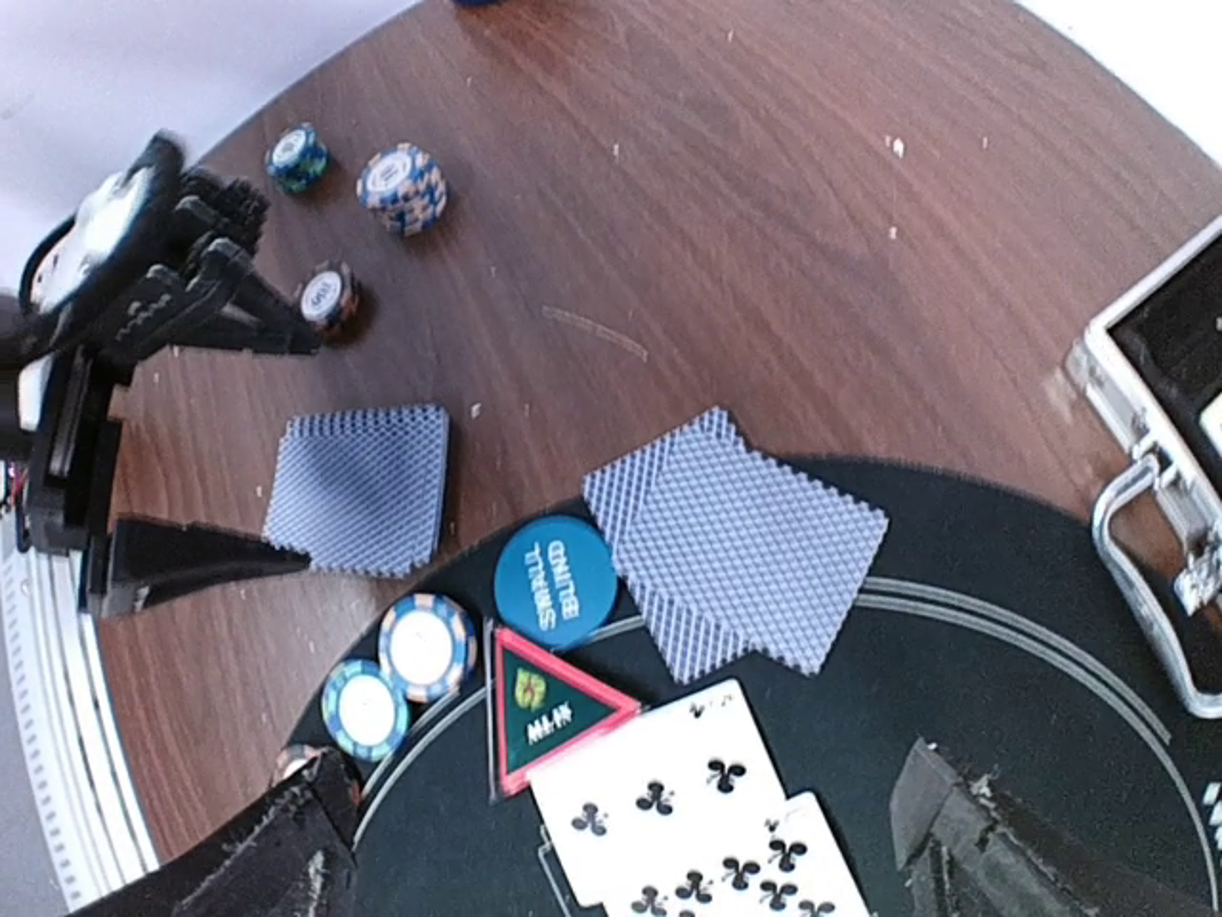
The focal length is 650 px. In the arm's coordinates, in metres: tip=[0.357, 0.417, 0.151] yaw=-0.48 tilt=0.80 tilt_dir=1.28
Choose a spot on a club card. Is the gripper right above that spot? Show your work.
Club card: at (690, 768)
Where the gripper would land: (705, 740)
Offset right in the picture ≈ -0.006 m
Offset up in the picture ≈ -0.010 m
Picture right, in the arm's axes = (cos(yaw), sin(yaw)) = (cos(-0.48), sin(-0.48)) = (0.887, -0.462)
Picture up, in the arm's axes = (-sin(yaw), cos(yaw)) = (0.462, 0.887)
Move = offset right × picture right + offset up × picture up = -0.006 × (0.887, -0.462) + (-0.010) × (0.462, 0.887) = (-0.010, -0.006) m
Goal = tip + move = (0.357, 0.417) + (-0.010, -0.006) = (0.347, 0.411) m
Distance to move = √((-0.010)² + (-0.006)²) = 0.012 m
Lined up (within 0.02 m)? 0.012 < 0.02, so yes
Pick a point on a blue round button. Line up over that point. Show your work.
Blue round button: at (558, 583)
Where the gripper would land: (705, 740)
Offset right in the picture ≈ -0.052 m
Offset up in the picture ≈ 0.060 m
Picture right, in the arm's axes = (cos(yaw), sin(yaw)) = (cos(-0.48), sin(-0.48)) = (0.887, -0.462)
Picture up, in the arm's axes = (-sin(yaw), cos(yaw)) = (0.462, 0.887)
Move = offset right × picture right + offset up × picture up = -0.052 × (0.887, -0.462) + 0.060 × (0.462, 0.887) = (-0.018, 0.077) m
Goal = tip + move = (0.357, 0.417) + (-0.018, 0.077) = (0.339, 0.494) m
Distance to move = √((-0.018)² + 0.077²) = 0.079 m
Lined up to begin with (within 0.02 m)? 0.079 ≥ 0.02, so no
